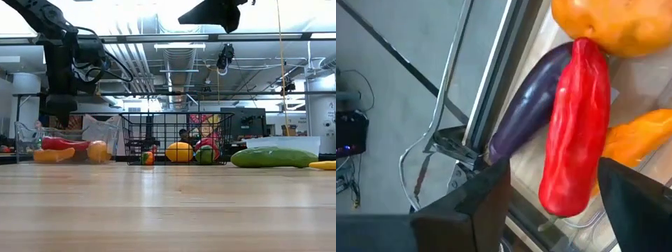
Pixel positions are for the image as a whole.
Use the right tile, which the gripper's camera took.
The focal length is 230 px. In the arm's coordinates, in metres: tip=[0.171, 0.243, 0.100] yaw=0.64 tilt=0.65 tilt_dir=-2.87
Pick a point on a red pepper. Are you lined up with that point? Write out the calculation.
Red pepper: at (577, 131)
Where the gripper would land if lowered vertically: (595, 146)
Error right in the picture: about -0.011 m
Error up in the picture: about 0.011 m
Picture right, in the arm's axes = (cos(yaw), sin(yaw)) = (cos(0.64), sin(0.64)) = (0.802, 0.597)
Picture up, in the arm's axes = (-sin(yaw), cos(yaw)) = (-0.597, 0.802)
Move = error right * picture right + error up * picture up = -0.011 * (0.802, 0.597) + 0.011 * (-0.597, 0.802) = (-0.015, 0.002) m
New position = tip + move = (0.171, 0.243) + (-0.015, 0.002) = (0.156, 0.245) m
Length of the move = sqrt((-0.015)^2 + 0.002^2) = 0.015 m
Lined up (within 0.02 m)? 0.015 < 0.02, so yes
